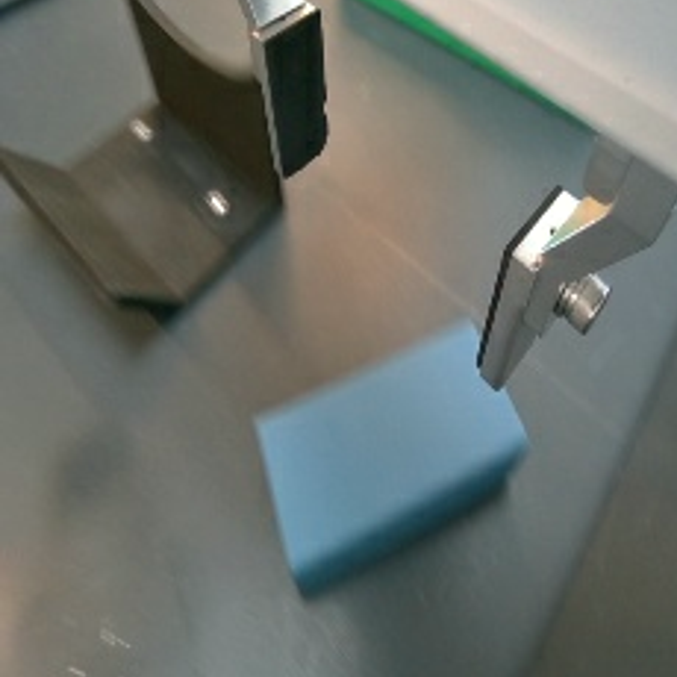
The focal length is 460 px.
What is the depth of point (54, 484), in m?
0.205
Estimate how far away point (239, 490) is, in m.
0.205
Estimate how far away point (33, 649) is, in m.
0.177
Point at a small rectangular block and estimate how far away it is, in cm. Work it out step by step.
Location: (372, 460)
Endpoints: (279, 508), (511, 400)
Apparent span = √((511 - 279)² + (508 - 400)²) = 256 px
True span ≈ 9.8 cm
Distance = focal length · true span / apparent span = 460 · 9.8 / 256 = 17.6 cm
